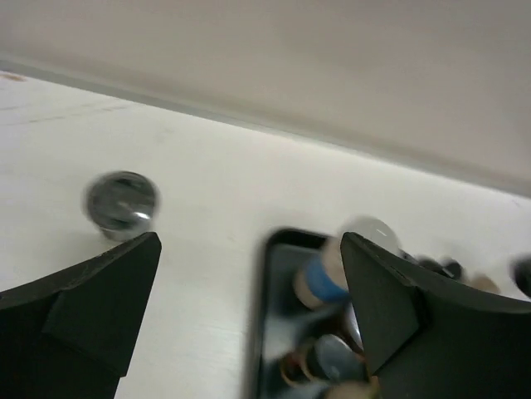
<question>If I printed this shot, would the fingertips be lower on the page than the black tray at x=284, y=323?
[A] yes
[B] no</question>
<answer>B</answer>
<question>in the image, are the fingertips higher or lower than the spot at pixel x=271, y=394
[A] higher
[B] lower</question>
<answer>A</answer>
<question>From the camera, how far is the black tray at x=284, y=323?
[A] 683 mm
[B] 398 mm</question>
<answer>B</answer>
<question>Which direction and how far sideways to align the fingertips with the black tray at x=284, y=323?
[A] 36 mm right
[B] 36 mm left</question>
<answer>A</answer>
